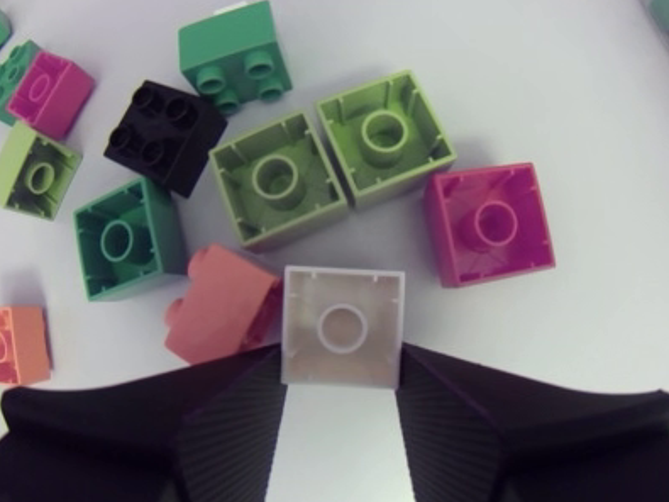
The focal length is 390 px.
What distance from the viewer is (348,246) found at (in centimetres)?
12.4

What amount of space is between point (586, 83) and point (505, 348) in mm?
114

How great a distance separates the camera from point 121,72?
140 millimetres

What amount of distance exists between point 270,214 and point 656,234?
151 mm

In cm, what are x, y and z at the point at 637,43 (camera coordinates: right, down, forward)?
(15.0, -10.4, 12.6)

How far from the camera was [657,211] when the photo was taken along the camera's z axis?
4.62 inches

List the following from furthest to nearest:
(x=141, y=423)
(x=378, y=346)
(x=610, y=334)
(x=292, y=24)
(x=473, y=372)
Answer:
(x=292, y=24), (x=610, y=334), (x=378, y=346), (x=473, y=372), (x=141, y=423)

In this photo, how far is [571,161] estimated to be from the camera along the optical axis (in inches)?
4.81

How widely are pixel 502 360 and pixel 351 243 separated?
0.211ft

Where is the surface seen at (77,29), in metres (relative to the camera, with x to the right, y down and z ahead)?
(-0.139, -0.118, 0.147)

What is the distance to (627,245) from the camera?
11.7 centimetres

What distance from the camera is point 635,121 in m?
0.122

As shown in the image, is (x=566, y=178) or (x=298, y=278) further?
(x=566, y=178)

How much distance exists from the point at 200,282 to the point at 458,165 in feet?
0.296

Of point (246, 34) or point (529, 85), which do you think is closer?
point (246, 34)

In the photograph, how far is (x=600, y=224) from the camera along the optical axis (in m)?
0.119

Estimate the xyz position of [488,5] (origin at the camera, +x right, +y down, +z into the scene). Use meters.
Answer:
(0.065, -0.105, 0.131)

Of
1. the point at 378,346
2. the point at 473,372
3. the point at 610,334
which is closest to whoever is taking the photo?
the point at 473,372

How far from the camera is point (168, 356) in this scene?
0.124 metres

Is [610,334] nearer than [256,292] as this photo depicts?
No

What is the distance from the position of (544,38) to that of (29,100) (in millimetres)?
227

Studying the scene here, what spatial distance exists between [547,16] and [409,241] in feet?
0.408

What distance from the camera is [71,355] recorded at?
12.7 cm
